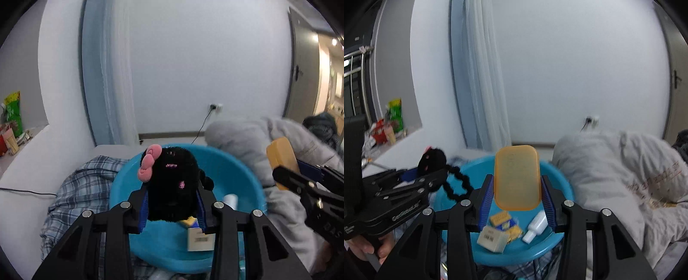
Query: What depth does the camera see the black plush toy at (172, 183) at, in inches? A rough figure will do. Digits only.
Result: 4
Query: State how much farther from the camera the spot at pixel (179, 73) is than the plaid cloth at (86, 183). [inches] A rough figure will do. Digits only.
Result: 31
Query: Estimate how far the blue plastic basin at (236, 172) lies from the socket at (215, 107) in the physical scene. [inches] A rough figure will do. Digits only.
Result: 44
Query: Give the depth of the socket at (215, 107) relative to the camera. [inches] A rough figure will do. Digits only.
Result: 51
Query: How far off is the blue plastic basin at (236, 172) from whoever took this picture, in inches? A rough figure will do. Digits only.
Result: 13
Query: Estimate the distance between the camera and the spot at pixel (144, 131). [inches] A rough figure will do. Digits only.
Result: 56
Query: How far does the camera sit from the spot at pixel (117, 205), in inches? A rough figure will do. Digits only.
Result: 3
